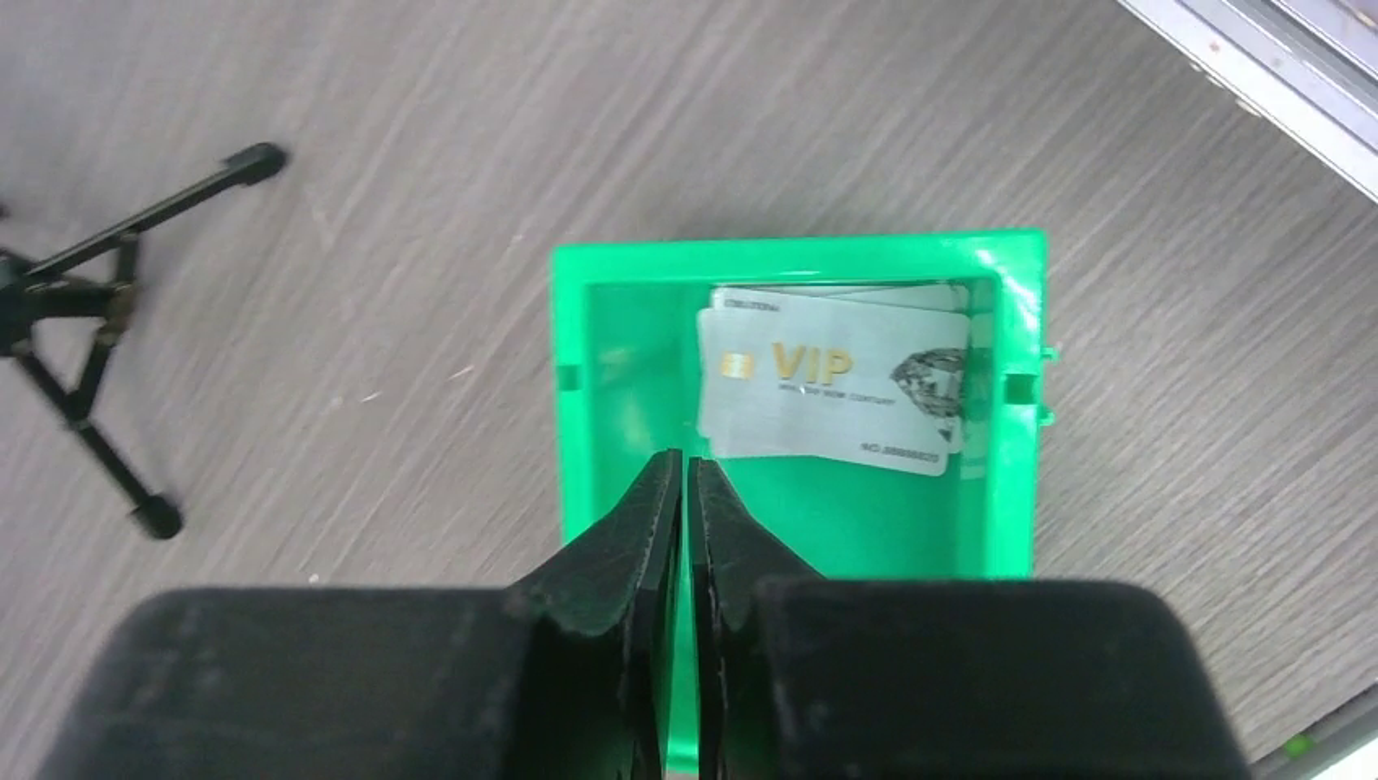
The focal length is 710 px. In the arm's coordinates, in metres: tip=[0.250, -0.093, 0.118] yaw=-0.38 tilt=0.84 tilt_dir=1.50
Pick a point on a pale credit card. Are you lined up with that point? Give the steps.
Pale credit card: pixel (829, 372)
Spot straight below the gripper: (778, 414)
Gap right in the picture ~ 0.018 m
Gap up in the picture ~ 0.015 m
Picture right, in the arm's axes = (cos(yaw), sin(yaw)) = (cos(-0.38), sin(-0.38)) = (0.929, -0.371)
Picture up, in the arm's axes = (-sin(yaw), cos(yaw)) = (0.371, 0.929)
Move = gap right * picture right + gap up * picture up = 0.018 * (0.929, -0.371) + 0.015 * (0.371, 0.929) = (0.022, 0.007) m
Goal = tip + move = (0.250, -0.093) + (0.022, 0.007) = (0.272, -0.086) m
Length of the move = sqrt(0.022**2 + 0.007**2) = 0.023 m
Lined up (within 0.02 m)? 0.023 >= 0.02, so no
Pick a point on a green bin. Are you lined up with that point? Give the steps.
Green bin: pixel (873, 524)
Spot straight below the gripper: (778, 414)
Gap right in the picture ~ 0.034 m
Gap up in the picture ~ -0.038 m
Picture right, in the arm's axes = (cos(yaw), sin(yaw)) = (cos(-0.38), sin(-0.38)) = (0.929, -0.371)
Picture up, in the arm's axes = (-sin(yaw), cos(yaw)) = (0.371, 0.929)
Move = gap right * picture right + gap up * picture up = 0.034 * (0.929, -0.371) + (-0.038) * (0.371, 0.929) = (0.017, -0.048) m
Goal = tip + move = (0.250, -0.093) + (0.017, -0.048) = (0.267, -0.141) m
Length of the move = sqrt(0.017**2 + (-0.048)**2) = 0.051 m
Lined up (within 0.02 m)? 0.051 >= 0.02, so no
